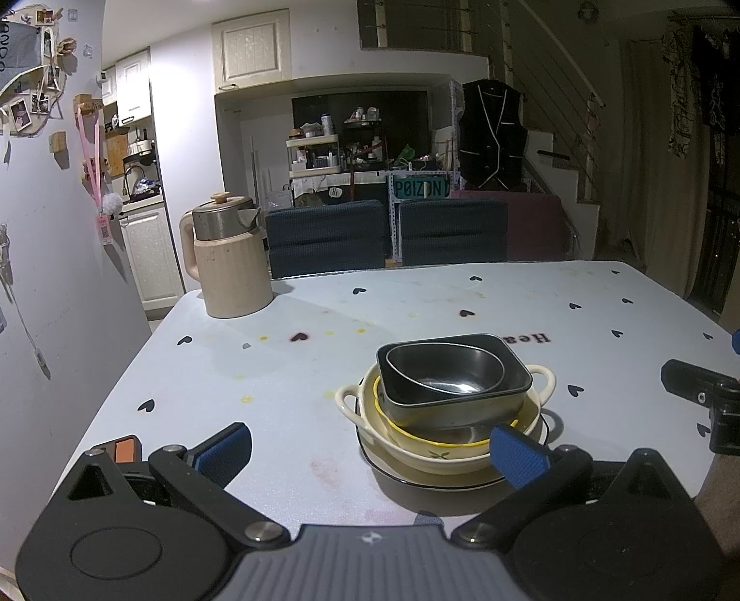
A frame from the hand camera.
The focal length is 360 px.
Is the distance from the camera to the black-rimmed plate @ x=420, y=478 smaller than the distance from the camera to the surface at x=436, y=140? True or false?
true
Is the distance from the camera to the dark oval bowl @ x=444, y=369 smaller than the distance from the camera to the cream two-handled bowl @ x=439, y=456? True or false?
false
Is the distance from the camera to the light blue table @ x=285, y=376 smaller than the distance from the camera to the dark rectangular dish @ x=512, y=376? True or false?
false
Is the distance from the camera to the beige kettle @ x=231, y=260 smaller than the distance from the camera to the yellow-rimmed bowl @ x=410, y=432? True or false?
false
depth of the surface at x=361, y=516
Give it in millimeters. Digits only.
281
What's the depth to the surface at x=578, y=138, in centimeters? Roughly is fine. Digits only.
199
